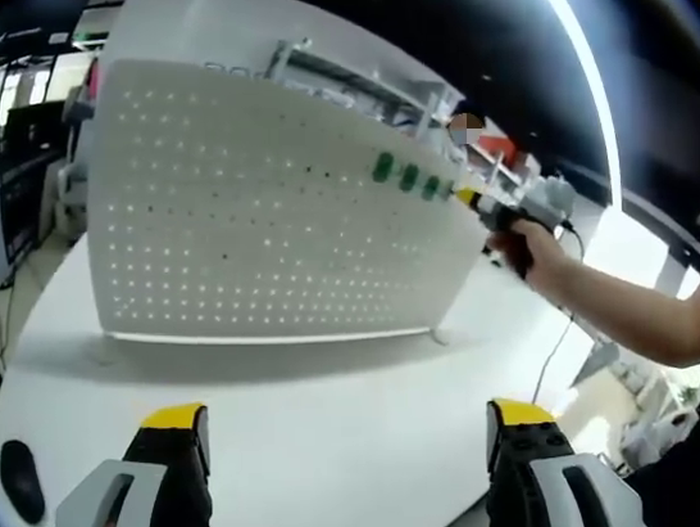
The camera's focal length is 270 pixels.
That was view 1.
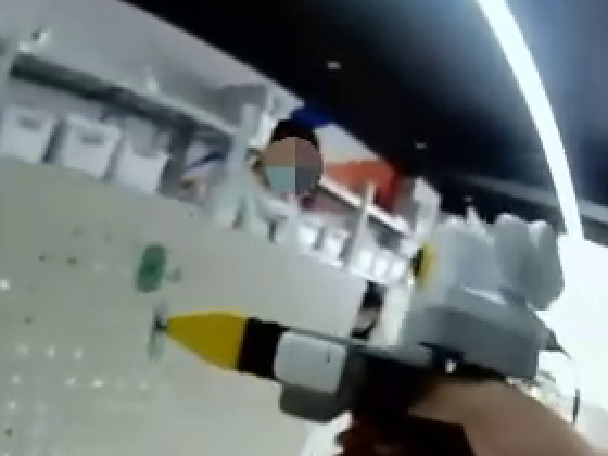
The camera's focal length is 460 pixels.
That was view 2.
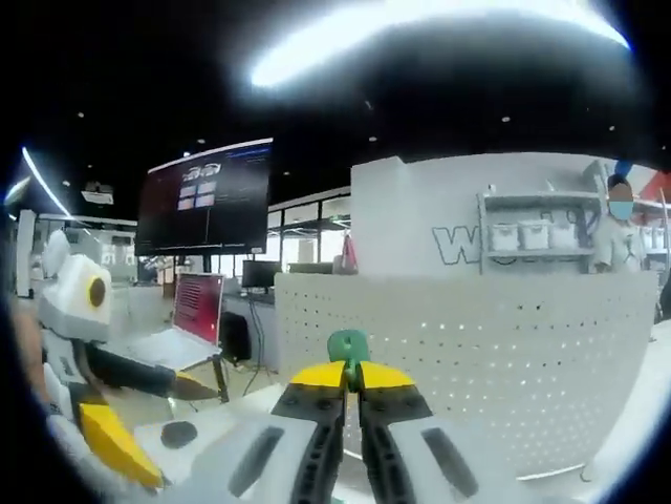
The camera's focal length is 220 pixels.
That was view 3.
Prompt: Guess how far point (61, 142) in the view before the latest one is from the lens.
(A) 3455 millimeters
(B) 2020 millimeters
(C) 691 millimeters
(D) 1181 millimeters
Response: (B)

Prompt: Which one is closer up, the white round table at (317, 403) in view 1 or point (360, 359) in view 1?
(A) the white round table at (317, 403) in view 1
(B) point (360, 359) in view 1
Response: (A)

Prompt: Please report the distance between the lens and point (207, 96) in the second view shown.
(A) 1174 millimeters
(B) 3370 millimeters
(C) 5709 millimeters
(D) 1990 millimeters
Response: (B)

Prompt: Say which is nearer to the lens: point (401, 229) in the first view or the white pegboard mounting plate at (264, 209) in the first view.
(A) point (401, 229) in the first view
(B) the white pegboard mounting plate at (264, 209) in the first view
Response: (B)

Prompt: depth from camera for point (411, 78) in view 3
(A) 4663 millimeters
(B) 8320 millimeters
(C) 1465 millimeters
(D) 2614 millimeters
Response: (C)

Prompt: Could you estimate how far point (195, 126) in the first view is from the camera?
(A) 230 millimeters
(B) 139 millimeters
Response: (A)

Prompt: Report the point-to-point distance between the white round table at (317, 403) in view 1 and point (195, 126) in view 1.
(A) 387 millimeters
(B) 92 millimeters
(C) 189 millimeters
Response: (A)

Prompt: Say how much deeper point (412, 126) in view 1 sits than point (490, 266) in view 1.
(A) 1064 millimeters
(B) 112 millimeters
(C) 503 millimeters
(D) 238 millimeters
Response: (A)

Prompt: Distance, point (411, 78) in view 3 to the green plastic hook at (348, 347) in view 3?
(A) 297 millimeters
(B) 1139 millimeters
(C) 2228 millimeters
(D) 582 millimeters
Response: (C)

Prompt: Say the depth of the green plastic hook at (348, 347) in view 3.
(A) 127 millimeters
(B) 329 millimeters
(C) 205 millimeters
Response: (A)

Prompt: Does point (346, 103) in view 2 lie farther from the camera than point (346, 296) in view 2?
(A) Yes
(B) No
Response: (A)

